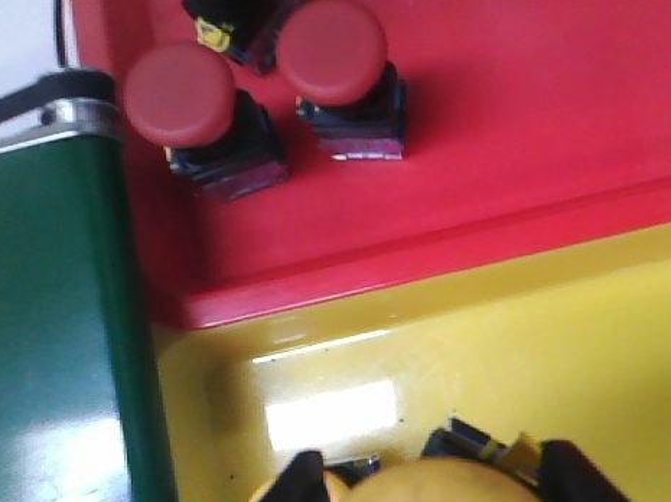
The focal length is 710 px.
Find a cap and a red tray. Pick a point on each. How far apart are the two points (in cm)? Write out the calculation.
Cap: at (332, 42), depth ≈ 24.1 cm
Red tray: at (585, 108), depth ≈ 31.1 cm
Gap across the image ≈ 10.1 cm
Depth gap = 31.1 - 24.1 = 7.0 cm
Total distance = √(gap across the image² + depth gap²) = √(10.1² + 7.0²) = 12.3 cm
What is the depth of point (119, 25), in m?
0.302
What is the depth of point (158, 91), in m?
0.242
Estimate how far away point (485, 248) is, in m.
0.275
